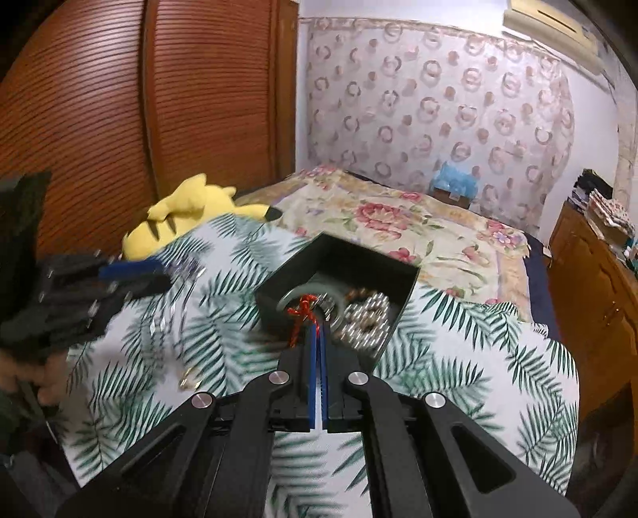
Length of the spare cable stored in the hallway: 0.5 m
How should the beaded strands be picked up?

Lift them slowly and gently so they don't tangle or snap.

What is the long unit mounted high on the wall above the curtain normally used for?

It looks like an air conditioner, which is normally used to cool a room.

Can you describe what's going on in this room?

A black gripper is reaching over a bed, where an open black box holding jewelry sits on a white sheet with green leaf prints. A yellow plush toy and a floral cover are also on the bed, with a patterned curtain behind it. There is a brown slatted wardrobe on the left and a wooden cabinet on the right.

Compute the depth of the black jewelry box at (361, 259) in camera coordinates. Give it in inches. Roughly is fine.

Around 11 inches.

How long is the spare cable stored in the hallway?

The spare cable is 0.5 m long.

